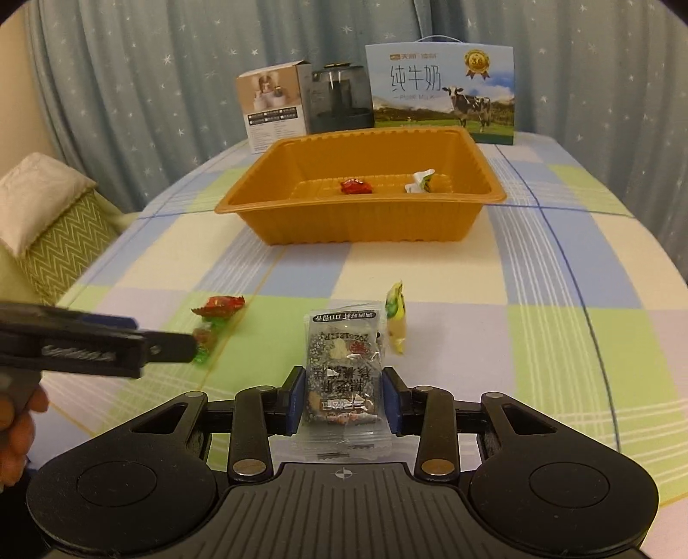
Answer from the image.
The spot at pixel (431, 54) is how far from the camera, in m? The spot at pixel (431, 54) sits about 0.436 meters away.
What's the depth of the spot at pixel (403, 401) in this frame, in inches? The spot at pixel (403, 401) sits about 3.9 inches away.
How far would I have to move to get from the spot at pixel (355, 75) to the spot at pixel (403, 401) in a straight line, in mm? They're about 607 millimeters apart.
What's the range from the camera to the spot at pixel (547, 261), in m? Roughly 0.264 meters.
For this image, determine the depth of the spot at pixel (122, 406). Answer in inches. Somewhere near 8.1 inches.
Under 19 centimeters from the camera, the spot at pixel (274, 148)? No.
